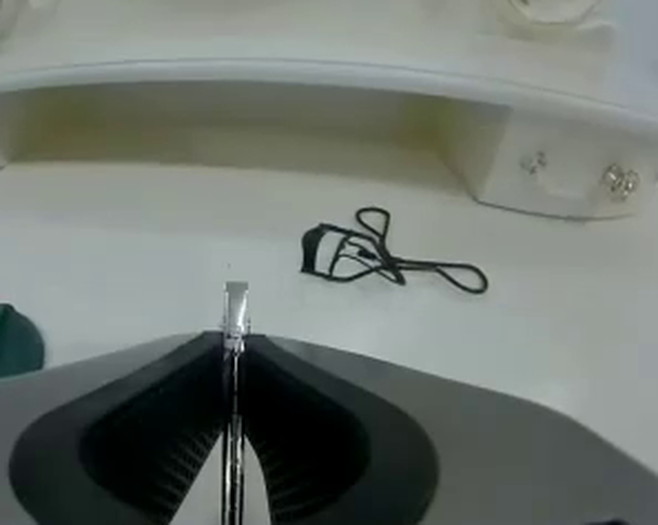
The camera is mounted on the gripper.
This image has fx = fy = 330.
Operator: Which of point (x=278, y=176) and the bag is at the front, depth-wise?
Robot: bag not visible
Operator: Can you measure the eyelash curler located at (x=377, y=253) to point (x=342, y=100)? Roughly is fine.
Robot: around 0.15 metres
